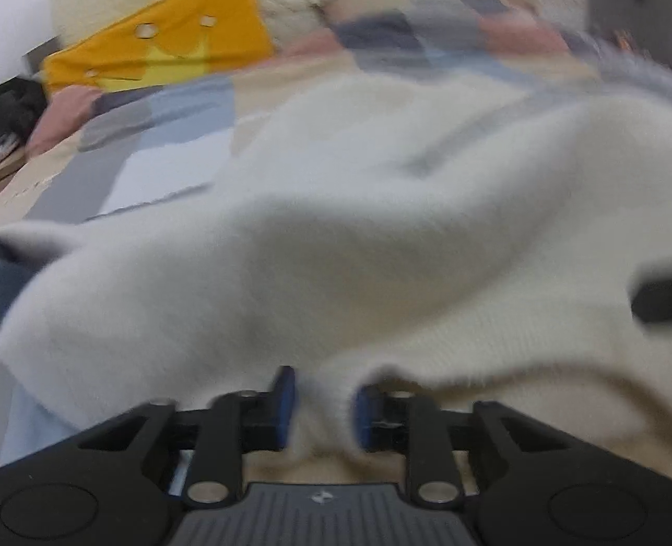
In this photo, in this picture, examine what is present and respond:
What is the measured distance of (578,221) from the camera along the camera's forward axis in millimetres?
140

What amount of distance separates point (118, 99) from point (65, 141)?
0.484ft

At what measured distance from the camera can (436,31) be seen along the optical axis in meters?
0.726

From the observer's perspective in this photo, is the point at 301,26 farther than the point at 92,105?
Yes

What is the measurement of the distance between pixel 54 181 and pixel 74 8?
77.0cm

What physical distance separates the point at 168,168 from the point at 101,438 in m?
0.417

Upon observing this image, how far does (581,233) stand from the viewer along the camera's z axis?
138 mm

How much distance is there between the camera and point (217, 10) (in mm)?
792

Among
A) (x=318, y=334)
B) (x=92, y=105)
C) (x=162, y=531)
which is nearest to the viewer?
(x=162, y=531)

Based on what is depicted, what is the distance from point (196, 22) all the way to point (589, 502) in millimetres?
1073

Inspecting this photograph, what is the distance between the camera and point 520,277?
136 millimetres

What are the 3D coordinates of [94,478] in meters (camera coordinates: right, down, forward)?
(-0.043, 0.036, 0.052)

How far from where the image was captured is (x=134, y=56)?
0.783 metres

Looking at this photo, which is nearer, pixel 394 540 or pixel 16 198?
pixel 394 540

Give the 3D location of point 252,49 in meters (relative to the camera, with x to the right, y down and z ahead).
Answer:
(-0.203, -0.557, 0.846)

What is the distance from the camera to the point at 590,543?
0.123 feet

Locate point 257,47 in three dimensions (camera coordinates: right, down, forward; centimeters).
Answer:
(-19.3, -56.7, 85.3)

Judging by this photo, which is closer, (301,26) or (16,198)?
(16,198)

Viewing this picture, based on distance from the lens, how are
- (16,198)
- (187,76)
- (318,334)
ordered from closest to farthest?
(318,334) < (16,198) < (187,76)

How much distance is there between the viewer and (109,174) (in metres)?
0.462

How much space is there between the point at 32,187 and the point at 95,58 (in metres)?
0.492

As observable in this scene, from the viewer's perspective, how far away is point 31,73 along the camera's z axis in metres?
0.919

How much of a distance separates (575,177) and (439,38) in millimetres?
766
